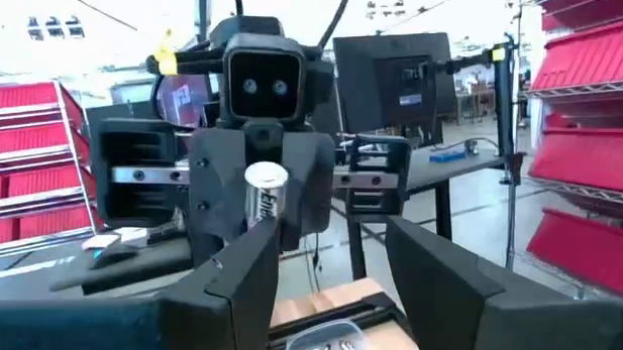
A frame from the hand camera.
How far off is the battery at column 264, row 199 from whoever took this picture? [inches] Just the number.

5.0

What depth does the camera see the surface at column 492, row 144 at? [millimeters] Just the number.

1316

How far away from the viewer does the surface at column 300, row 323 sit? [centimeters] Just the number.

72.2

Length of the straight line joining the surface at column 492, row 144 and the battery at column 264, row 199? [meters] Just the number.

1.408

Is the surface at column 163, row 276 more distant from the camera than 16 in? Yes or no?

yes

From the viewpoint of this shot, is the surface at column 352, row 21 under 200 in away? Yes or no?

yes

